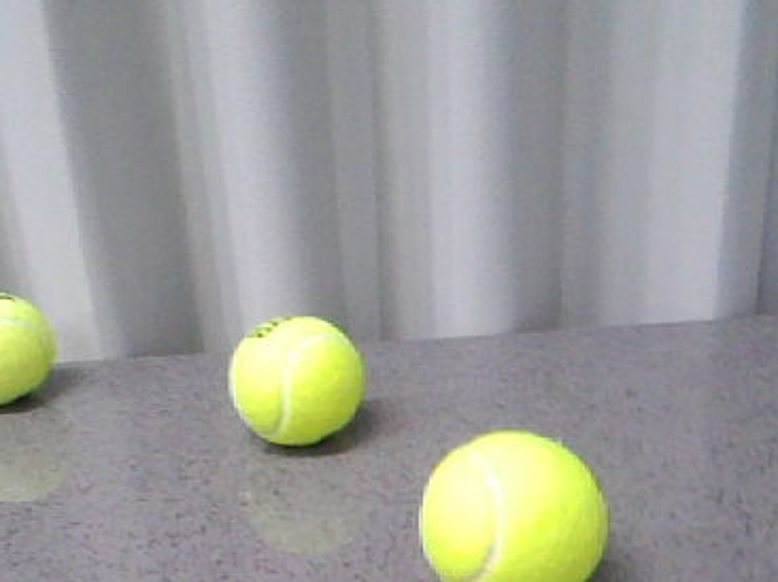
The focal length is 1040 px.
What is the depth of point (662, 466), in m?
0.482
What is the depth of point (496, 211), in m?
0.639
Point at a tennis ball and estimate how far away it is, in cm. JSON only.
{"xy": [515, 506], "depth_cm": 35.3}
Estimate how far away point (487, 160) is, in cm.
62.5
